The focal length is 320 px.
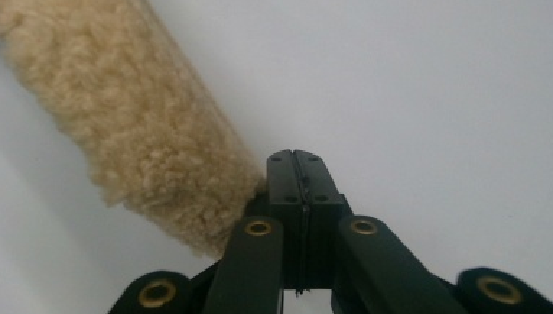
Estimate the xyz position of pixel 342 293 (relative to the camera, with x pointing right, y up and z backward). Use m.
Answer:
(0.015, -0.031, -0.072)

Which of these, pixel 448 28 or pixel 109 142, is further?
pixel 448 28

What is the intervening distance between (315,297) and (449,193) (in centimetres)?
10.1

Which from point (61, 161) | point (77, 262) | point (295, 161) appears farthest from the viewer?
point (61, 161)

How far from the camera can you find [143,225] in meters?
0.164

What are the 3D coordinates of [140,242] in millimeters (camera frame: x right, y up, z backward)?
(-70, -44, -160)

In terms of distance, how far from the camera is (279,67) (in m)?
0.227

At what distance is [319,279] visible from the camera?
0.269ft

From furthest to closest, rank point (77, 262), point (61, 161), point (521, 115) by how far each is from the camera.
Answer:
1. point (521, 115)
2. point (61, 161)
3. point (77, 262)

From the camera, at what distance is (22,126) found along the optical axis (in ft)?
0.615

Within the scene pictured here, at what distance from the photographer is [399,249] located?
0.066 metres

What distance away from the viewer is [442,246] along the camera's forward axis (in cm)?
17.1

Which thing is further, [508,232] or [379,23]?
[379,23]

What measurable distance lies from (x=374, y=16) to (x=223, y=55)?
0.133 m

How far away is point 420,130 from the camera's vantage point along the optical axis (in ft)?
0.683

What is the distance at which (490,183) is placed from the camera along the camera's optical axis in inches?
7.60

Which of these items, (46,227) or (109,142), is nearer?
(109,142)

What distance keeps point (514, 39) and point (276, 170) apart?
0.267 m

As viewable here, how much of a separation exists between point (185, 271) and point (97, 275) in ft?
0.141

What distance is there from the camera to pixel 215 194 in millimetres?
106

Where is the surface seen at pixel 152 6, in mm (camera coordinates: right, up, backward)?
(-101, 122, -250)

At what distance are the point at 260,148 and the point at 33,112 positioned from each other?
0.483 ft

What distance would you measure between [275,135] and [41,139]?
143 millimetres
